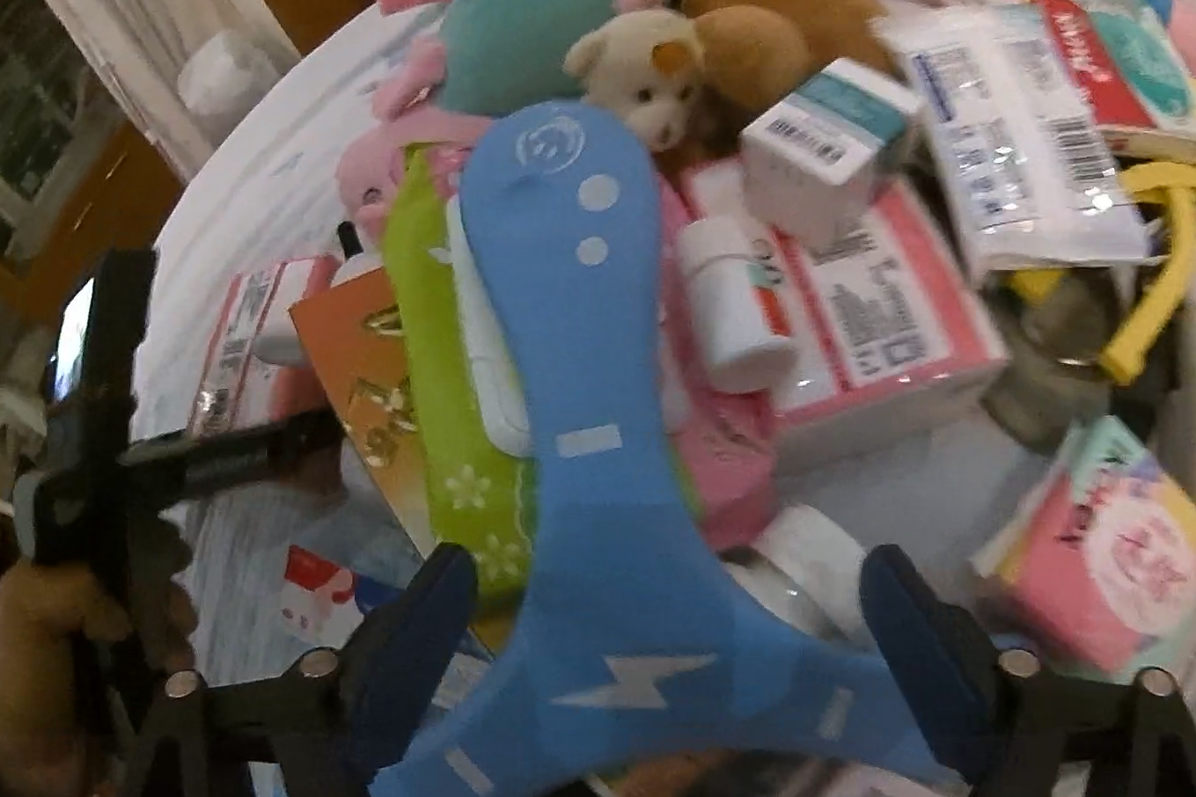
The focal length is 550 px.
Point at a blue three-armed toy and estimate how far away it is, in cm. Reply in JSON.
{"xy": [590, 414], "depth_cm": 13.1}
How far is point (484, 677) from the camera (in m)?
0.121
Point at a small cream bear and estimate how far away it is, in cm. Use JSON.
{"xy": [642, 71], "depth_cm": 16.8}
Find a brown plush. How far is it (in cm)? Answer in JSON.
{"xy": [766, 2], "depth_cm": 16.3}
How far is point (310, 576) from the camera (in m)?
0.184
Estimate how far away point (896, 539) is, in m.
0.182
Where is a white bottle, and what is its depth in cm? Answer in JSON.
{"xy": [730, 300], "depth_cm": 14.9}
